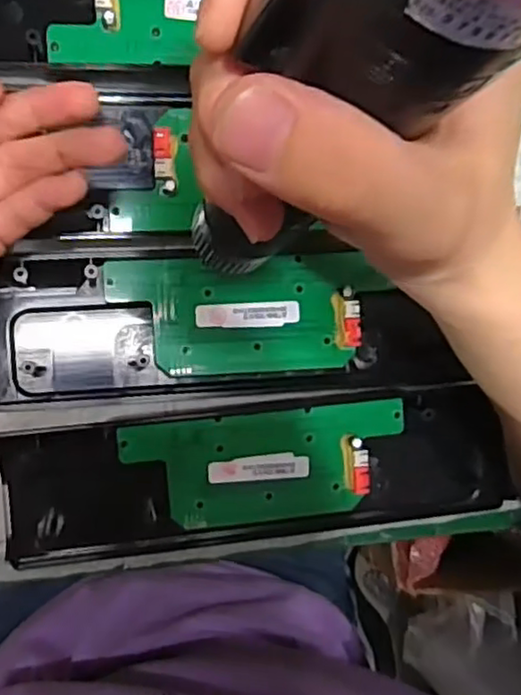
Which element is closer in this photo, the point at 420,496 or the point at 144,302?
the point at 144,302

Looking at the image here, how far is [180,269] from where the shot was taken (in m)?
0.30

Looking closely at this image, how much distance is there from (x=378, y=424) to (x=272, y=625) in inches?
6.84

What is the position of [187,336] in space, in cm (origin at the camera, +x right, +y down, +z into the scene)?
(-3.5, -0.5, 30.6)

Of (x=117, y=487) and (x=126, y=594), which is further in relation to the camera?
(x=126, y=594)

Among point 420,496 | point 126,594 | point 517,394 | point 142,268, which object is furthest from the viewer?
point 126,594

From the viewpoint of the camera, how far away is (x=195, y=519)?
31.0 centimetres

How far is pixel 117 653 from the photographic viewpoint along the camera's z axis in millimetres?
377

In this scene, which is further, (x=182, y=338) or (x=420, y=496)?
(x=420, y=496)

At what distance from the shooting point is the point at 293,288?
0.32m

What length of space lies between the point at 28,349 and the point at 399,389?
0.585 ft

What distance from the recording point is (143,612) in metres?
0.41

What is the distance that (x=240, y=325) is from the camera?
0.31 m

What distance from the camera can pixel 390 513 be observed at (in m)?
0.35

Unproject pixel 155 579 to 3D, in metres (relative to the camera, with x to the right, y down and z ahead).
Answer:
(-0.073, 0.161, 0.445)

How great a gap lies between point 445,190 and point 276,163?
0.04 m

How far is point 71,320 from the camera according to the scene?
30.1cm

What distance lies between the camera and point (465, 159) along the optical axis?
0.494 ft

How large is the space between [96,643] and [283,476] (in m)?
0.17

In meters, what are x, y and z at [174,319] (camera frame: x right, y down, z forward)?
(-0.040, -0.012, 0.305)

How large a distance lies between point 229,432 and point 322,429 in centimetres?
4.6

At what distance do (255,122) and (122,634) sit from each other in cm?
35.2

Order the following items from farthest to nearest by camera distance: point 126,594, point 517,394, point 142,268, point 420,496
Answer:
point 126,594 > point 420,496 > point 142,268 > point 517,394
